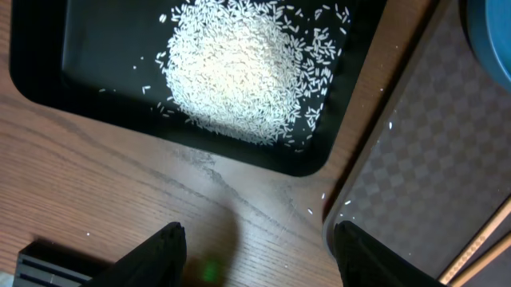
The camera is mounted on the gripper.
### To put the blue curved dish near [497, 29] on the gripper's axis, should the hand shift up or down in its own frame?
up

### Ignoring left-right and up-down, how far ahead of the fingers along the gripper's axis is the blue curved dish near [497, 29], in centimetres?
13.0

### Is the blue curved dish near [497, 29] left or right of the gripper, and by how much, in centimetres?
right: 17.2

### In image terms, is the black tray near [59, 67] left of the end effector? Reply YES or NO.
YES

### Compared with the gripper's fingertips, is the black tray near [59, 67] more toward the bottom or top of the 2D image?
top

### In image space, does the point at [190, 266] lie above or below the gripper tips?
below

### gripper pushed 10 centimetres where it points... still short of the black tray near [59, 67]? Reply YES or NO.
YES

